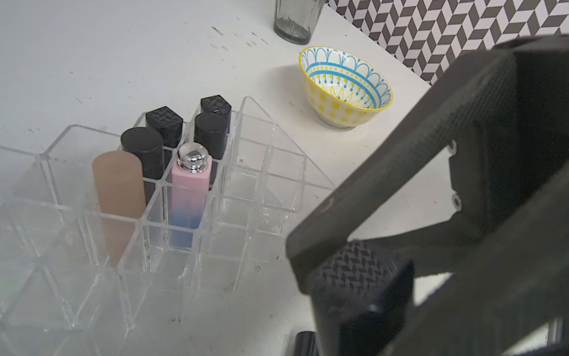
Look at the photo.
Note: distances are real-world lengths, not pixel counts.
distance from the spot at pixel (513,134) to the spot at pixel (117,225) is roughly 8 in
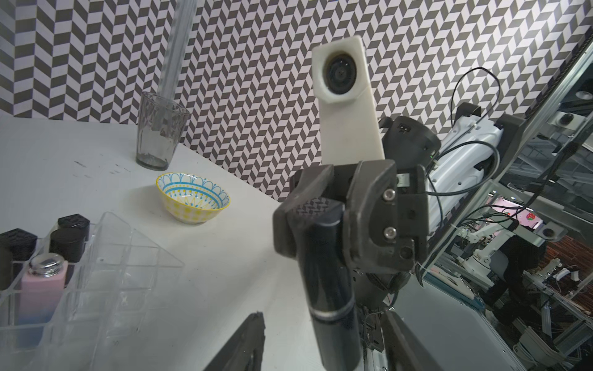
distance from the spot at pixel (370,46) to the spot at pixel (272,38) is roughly 11 in
